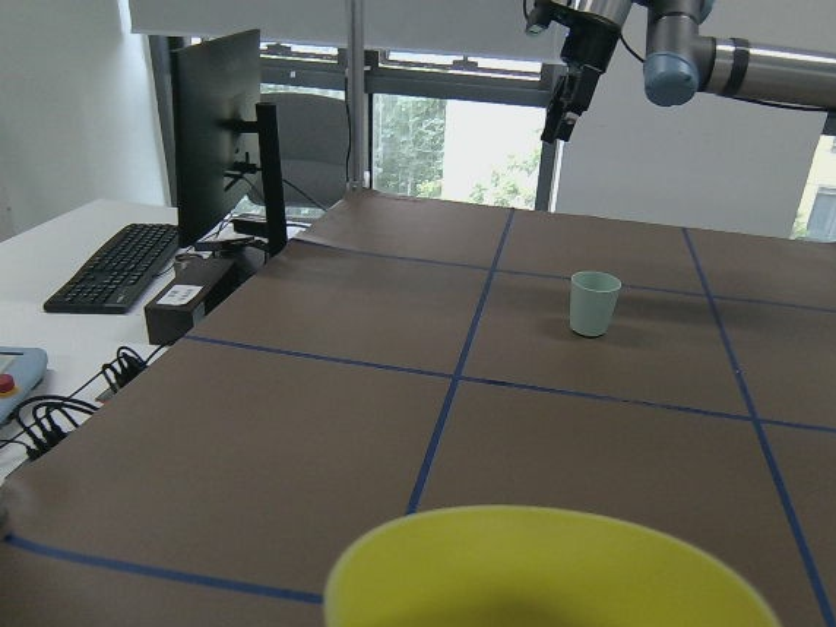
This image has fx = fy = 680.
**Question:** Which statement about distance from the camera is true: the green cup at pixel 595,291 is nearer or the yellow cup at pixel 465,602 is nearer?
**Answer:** the yellow cup is nearer

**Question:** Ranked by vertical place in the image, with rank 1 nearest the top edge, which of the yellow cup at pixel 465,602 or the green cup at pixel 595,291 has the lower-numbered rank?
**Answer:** the green cup

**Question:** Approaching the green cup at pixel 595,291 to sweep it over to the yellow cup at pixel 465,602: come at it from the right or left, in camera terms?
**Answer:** right

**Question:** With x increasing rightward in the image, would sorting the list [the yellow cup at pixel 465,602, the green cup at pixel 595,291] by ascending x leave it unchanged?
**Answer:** yes

